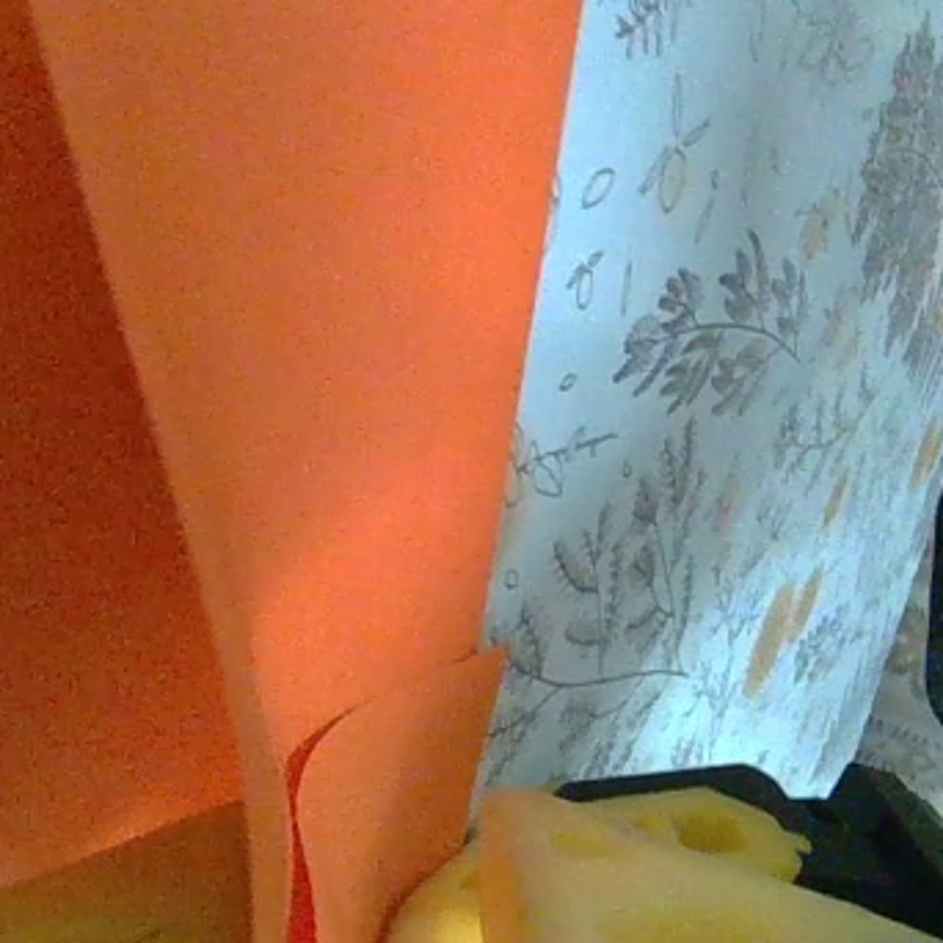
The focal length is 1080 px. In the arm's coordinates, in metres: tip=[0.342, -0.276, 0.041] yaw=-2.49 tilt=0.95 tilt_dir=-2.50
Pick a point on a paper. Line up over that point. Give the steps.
Paper: at (26, 343)
Spot straight below the gripper: (201, 748)
Error right in the picture ≈ -0.011 m
Error up in the picture ≈ 0.046 m
Picture right, in the arm's axes = (cos(yaw), sin(yaw)) = (cos(-2.49), sin(-2.49)) = (-0.795, -0.606)
Picture up, in the arm's axes = (-sin(yaw), cos(yaw)) = (0.606, -0.795)
Move = error right × picture right + error up × picture up = -0.011 × (-0.795, -0.606) + 0.046 × (0.606, -0.795) = (0.037, -0.030) m
Goal = tip + move = (0.342, -0.276) + (0.037, -0.030) = (0.379, -0.306) m
Length of the move = √(0.037² + (-0.030)²) = 0.048 m
Already lined up (within 0.02 m)? 0.048 ≥ 0.02, so no
